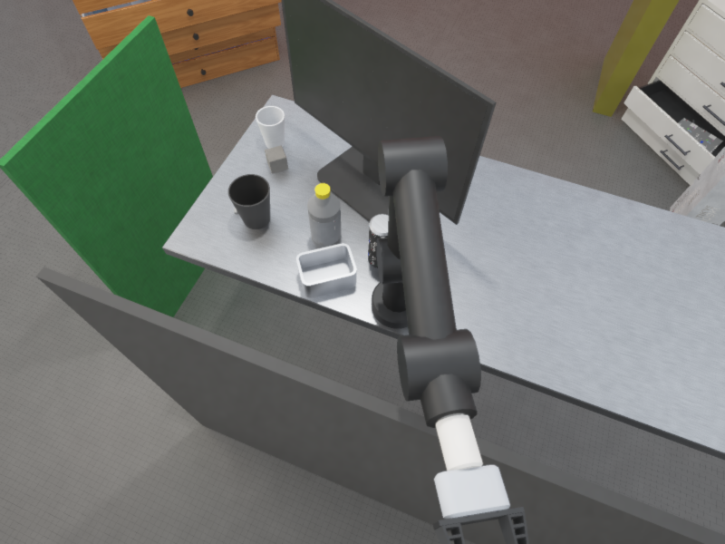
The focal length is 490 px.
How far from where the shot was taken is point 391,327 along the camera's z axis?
1006 mm

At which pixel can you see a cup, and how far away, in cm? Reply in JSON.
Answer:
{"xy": [275, 131], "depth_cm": 119.4}

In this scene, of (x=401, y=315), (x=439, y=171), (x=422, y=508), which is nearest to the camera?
(x=439, y=171)

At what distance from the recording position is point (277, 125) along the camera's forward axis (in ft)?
3.871

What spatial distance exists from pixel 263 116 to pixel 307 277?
44.0 cm

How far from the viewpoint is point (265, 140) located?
1236 millimetres

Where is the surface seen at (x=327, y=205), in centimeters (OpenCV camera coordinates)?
(-7.0, -13.4, 99.7)

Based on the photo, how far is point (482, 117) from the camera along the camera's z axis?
797 mm

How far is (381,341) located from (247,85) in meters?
1.569

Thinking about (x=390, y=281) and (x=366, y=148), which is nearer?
(x=390, y=281)

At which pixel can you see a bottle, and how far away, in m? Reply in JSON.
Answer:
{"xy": [324, 217], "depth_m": 1.007}

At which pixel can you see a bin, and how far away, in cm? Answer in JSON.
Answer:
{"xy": [325, 268], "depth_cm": 107.7}

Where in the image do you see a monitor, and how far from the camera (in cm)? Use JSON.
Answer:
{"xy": [379, 102], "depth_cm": 97.1}

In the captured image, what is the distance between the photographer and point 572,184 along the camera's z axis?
121.3 centimetres

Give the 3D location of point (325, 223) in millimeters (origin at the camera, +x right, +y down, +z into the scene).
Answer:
(-76, -100, 1023)

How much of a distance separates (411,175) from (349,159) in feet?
1.868

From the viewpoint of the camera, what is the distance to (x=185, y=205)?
1.729 metres

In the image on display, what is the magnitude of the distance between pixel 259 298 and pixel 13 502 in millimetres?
1018

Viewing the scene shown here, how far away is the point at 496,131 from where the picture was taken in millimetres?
2440

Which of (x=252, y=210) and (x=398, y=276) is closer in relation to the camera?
(x=398, y=276)

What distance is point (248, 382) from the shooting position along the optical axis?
85.9 centimetres
